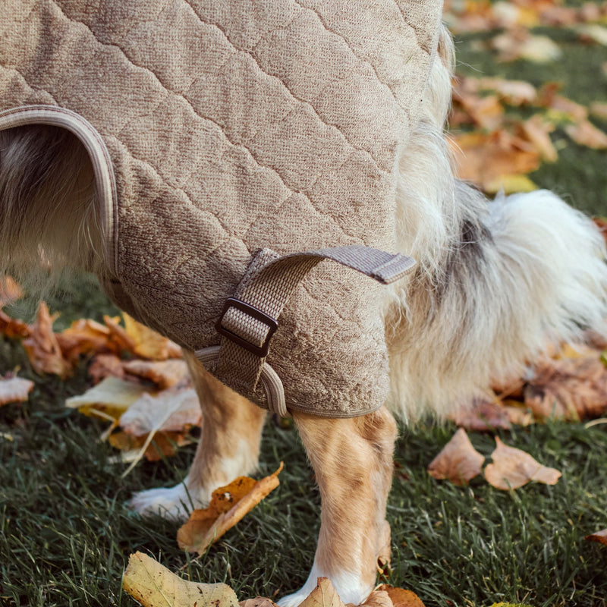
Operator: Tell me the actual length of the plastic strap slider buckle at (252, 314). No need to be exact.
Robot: 4 centimeters
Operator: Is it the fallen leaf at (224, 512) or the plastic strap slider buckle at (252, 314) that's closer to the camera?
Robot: the plastic strap slider buckle
